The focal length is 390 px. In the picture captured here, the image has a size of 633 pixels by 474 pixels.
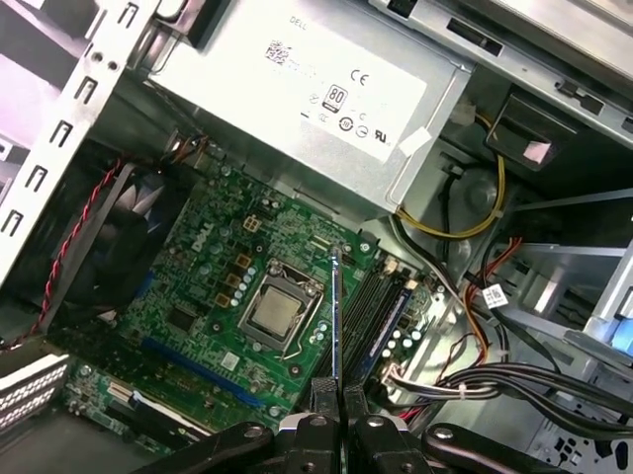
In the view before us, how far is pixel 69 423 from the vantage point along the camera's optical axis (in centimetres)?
31.4

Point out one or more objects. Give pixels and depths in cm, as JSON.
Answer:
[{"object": "fan", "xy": [110, 237], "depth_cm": 21.0}, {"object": "power supply", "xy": [297, 79], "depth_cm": 18.4}]

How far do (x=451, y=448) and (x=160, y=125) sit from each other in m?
0.244

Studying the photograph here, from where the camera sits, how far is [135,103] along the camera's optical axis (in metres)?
0.216

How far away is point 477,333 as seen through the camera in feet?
1.012

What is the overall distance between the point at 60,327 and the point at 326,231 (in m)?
0.197

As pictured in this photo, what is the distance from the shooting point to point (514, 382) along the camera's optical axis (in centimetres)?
25.3

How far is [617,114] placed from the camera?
0.579ft

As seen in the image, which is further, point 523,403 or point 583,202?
point 523,403

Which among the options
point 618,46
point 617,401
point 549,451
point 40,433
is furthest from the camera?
point 549,451

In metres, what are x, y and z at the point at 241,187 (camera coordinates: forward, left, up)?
(0.326, 0.060, 0.045)

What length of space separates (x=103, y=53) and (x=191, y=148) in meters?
0.110

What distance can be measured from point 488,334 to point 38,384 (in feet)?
1.157

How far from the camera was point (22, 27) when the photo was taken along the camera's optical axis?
288 millimetres

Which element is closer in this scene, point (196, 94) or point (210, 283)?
point (196, 94)

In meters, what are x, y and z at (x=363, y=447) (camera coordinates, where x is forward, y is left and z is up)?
(0.101, -0.013, -0.053)

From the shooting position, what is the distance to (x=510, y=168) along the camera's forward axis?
0.314 meters

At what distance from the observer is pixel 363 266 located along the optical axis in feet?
1.073
